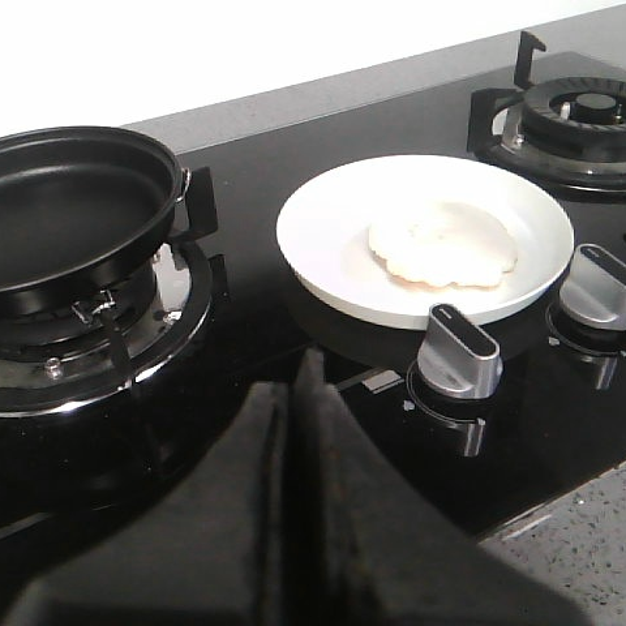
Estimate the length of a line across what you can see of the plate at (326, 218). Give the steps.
True size ≈ 17.6 cm
Opposite edges: (278, 242), (573, 242)
Size in the image = 573 − 278 = 295 px
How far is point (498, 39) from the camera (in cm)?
76.8
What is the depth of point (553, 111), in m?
0.522
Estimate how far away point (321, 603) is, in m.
0.074
